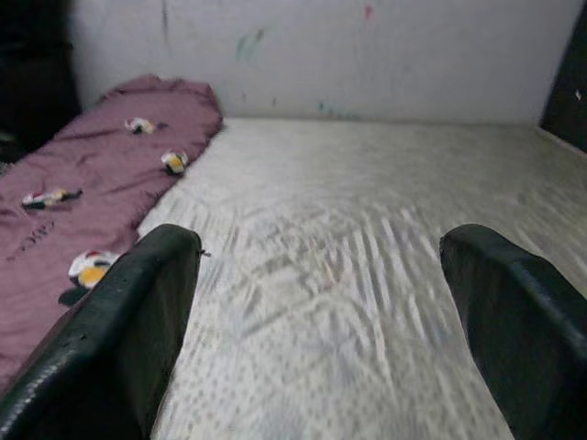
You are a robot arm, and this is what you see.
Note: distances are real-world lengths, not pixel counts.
Tell me how far it is between the point at (357, 324) and the point at (388, 313).
Answer:
57 mm
What depth would a depth sensor at the camera report for the point at (357, 324)?
Answer:
547 mm
Can you tell if the point at (182, 84) is more than 700 mm away from the camera?
Answer:
yes
How far off is the point at (316, 302) from whoever took this picture?
Answer:
587 mm
The point at (52, 408) from the point at (182, 84), distance?
Answer:
1465 mm
Who's closer to the camera, the point at (52, 408) or the point at (388, 313)?
Answer:
the point at (52, 408)
Which is nearer in depth, the point at (230, 215) or the point at (214, 95)?
Answer:
the point at (230, 215)
What's the 3D distance the point at (316, 302) to the point at (230, 215)?
Answer:
316 mm
